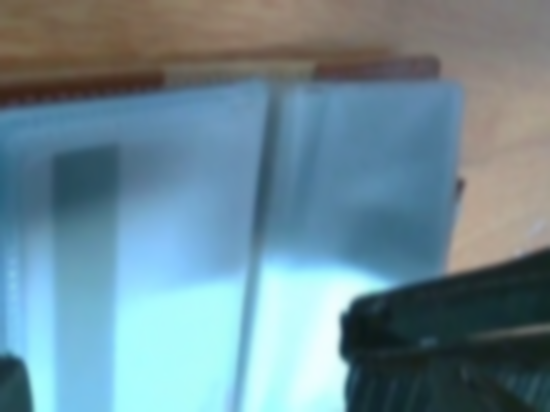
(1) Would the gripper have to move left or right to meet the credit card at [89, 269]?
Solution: That's left.
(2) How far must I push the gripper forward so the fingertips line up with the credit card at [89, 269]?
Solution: Approximately 0.8 inches.
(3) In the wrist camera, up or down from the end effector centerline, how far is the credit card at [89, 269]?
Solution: 0.3 inches up in the tool frame.
